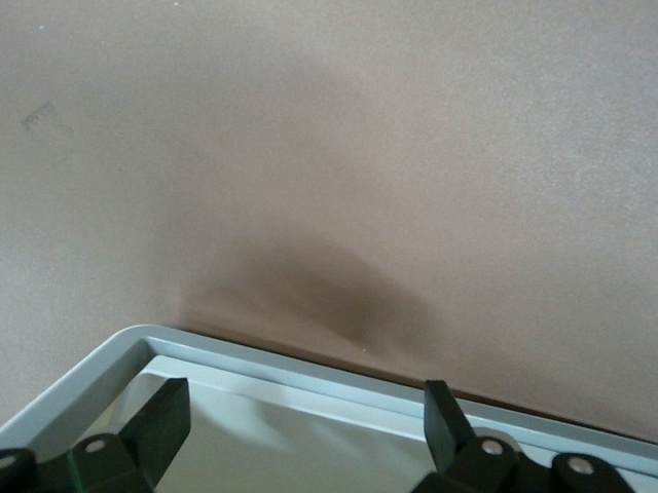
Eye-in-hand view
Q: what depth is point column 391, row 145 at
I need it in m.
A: 0.157 m
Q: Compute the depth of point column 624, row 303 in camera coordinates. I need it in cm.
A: 16.3 cm
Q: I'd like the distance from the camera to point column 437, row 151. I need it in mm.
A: 155 mm
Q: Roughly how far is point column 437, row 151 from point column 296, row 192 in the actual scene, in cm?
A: 6.0 cm
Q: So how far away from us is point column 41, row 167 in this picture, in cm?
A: 18.6 cm
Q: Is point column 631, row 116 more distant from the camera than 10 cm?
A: Yes
